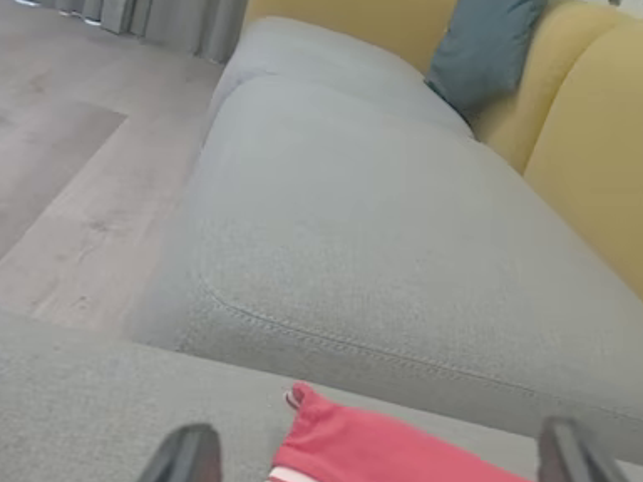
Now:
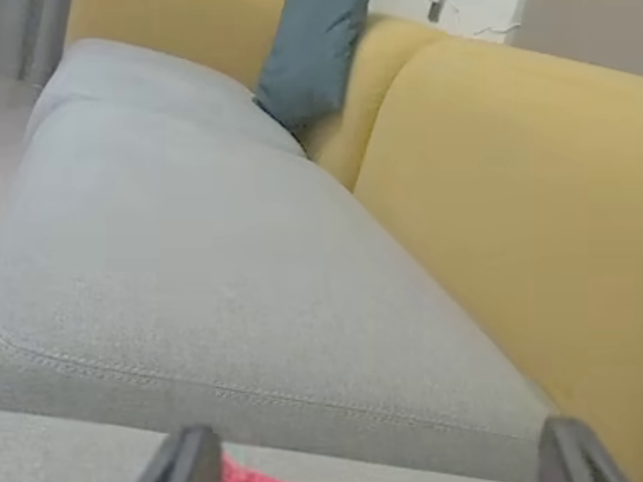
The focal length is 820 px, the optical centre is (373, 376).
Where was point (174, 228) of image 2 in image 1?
[365, 202]
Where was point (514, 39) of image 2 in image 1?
out of view
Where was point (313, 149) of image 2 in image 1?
[484, 132]
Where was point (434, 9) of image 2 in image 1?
out of view
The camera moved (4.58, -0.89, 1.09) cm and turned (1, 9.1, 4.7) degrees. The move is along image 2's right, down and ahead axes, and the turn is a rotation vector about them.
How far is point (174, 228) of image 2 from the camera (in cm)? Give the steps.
Same point in image 1: (365, 202)
Lens distortion: small
Without the rotation = (365, 202) rotated by (-1, -9.1, -4.7) degrees = (220, 221)
Disparity in x = 220 − 174 = 46 px
Pixels from centre = 220 − 373 = -153 px
Depth = (focal length × move right − pixels from centre × move ahead) / disparity = (820 × 4.58 − (-153) × 1.09) / 46 = (3755.6 − (-166.77)) / 46 = 3922.37 / 46 = 85.3 cm
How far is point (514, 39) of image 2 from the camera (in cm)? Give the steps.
Same point in image 1: out of view, so can't triangulate
Estimated depth ≈ 186.7 cm
